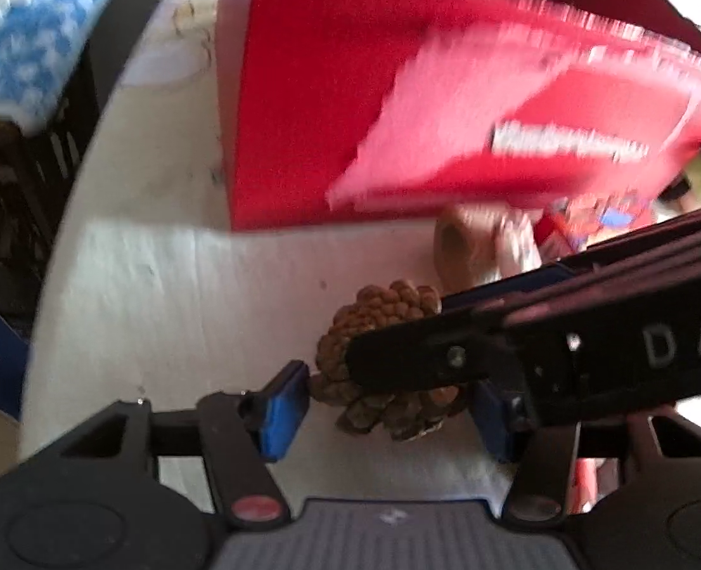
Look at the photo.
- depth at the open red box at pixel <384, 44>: 138mm
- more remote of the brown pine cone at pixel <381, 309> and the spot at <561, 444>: the brown pine cone at pixel <381, 309>
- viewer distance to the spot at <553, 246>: 206mm
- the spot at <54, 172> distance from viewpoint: 460mm
